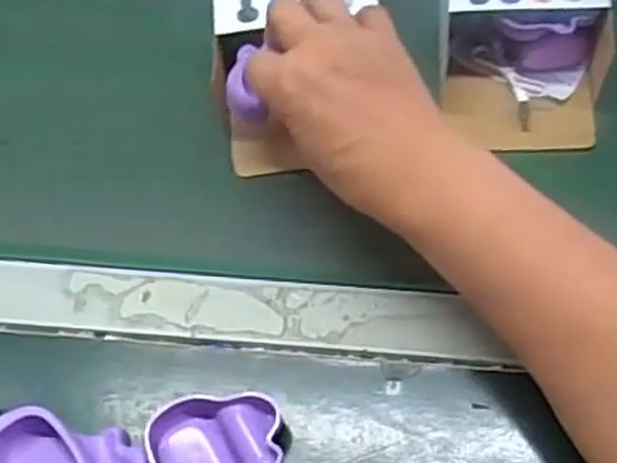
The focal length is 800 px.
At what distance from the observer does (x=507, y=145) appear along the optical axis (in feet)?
1.584

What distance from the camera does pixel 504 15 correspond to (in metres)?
0.479

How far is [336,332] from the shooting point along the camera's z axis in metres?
0.424

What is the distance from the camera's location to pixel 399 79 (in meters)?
0.396

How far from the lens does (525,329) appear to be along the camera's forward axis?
0.352 m

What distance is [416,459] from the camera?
0.379 metres

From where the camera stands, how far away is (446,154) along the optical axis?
37.8 cm

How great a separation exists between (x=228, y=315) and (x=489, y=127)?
0.194m

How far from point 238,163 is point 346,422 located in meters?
0.178

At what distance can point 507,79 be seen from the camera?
1.632ft

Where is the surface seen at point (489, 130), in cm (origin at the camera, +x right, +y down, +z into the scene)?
(11.2, -6.2, 48.9)

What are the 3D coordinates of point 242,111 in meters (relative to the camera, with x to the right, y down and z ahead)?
(-0.034, -0.065, 0.472)

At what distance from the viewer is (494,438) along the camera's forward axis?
1.237 ft

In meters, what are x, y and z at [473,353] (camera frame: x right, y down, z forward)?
(0.084, 0.062, 0.399)

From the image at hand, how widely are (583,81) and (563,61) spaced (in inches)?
0.76
